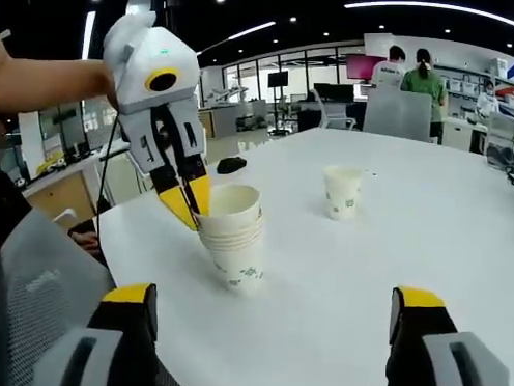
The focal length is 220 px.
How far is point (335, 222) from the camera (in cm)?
37.2
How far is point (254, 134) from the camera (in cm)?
522.3
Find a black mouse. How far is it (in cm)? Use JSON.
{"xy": [228, 165], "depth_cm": 65.6}
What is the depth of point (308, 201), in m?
0.451
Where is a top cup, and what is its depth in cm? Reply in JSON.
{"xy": [231, 220], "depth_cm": 19.1}
